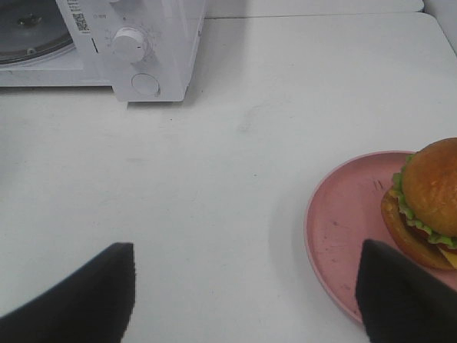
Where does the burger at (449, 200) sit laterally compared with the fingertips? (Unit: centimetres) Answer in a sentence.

In the left-right direction, the burger at (449, 200) is displaced from the claw by 17.2 centimetres right.

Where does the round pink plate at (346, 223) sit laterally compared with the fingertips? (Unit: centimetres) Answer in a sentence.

In the left-right direction, the round pink plate at (346, 223) is displaced from the claw by 10.9 centimetres right.

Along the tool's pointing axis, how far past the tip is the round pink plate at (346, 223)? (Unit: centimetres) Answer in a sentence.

In the pointing direction, the distance still to close between the jaws and the round pink plate at (346, 223) is 24.9 centimetres.

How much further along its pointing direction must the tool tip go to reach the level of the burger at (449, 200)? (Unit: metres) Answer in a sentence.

Measured along the approach axis, the fingertips are short of the burger at (449, 200) by 0.184 metres.

